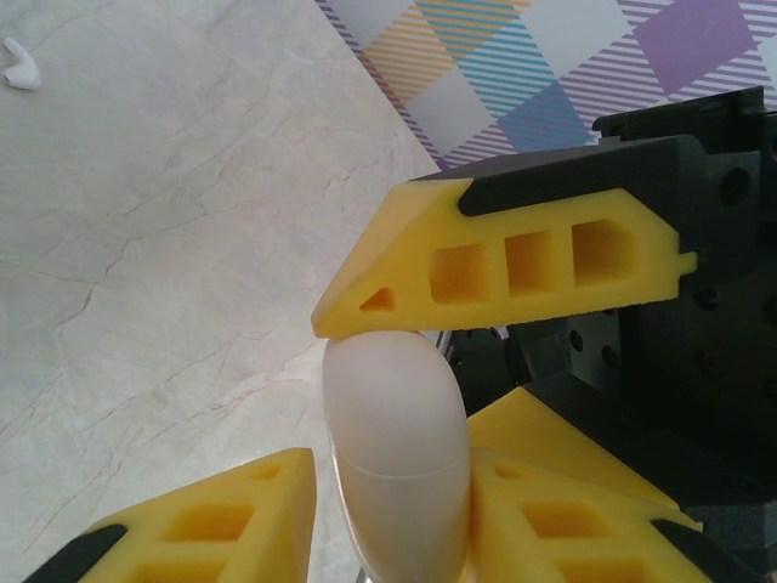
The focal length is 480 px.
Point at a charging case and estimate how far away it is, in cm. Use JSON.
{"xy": [395, 462], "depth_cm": 6.8}
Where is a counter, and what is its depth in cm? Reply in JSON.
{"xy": [147, 243], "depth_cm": 28.5}
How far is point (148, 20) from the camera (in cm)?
35.1
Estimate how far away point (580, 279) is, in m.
0.079
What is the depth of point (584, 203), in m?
0.074
